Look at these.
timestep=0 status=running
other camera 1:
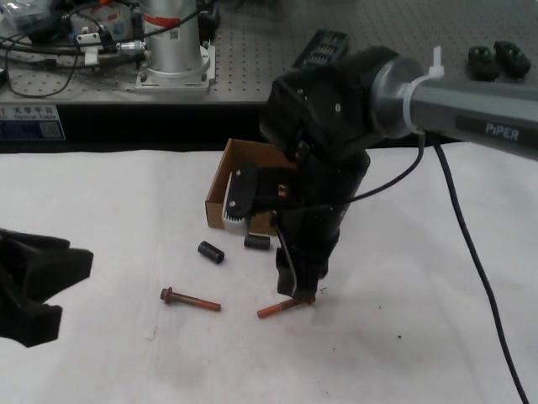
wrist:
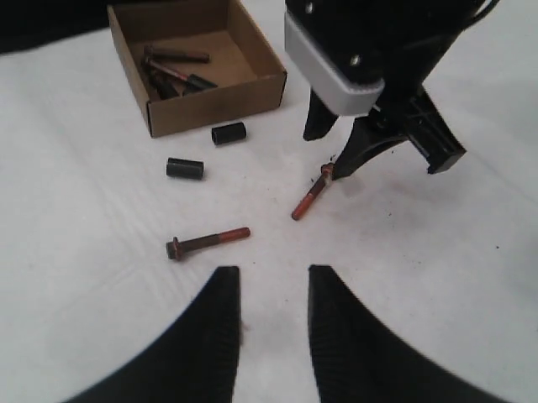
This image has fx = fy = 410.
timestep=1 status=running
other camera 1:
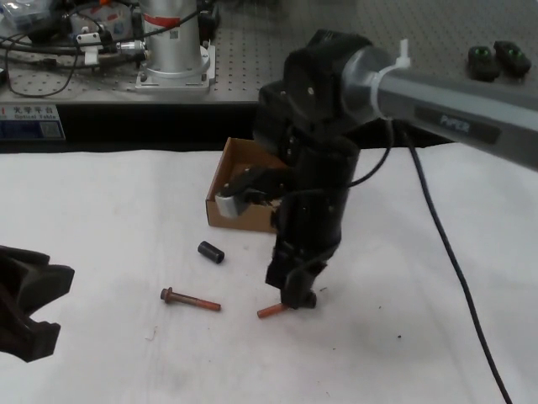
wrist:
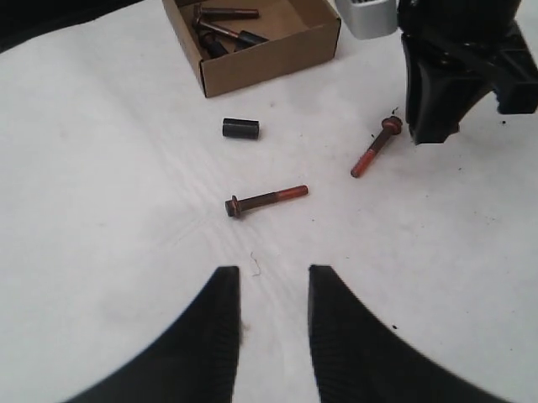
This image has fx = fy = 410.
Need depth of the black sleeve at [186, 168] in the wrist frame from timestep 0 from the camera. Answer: 0.395 m
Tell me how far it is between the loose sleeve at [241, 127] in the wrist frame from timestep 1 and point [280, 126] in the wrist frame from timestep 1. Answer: 0.042 m
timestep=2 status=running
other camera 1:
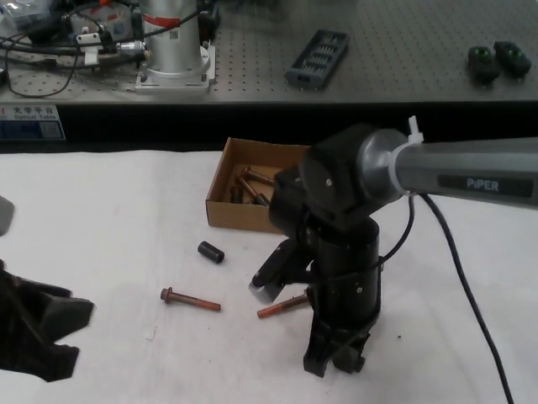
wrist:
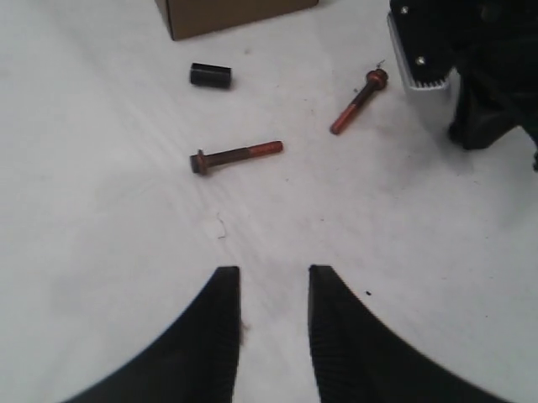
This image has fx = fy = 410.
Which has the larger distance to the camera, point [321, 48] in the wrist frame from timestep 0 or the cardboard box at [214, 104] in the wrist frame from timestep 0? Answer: the cardboard box at [214, 104] in the wrist frame from timestep 0
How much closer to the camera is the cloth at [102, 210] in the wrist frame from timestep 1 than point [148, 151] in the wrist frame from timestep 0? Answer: 0.059 m
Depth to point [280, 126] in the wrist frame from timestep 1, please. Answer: 0.408 m
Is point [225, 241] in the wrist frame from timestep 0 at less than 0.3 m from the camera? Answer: no
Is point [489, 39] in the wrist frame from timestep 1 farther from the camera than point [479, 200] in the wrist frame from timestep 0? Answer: no
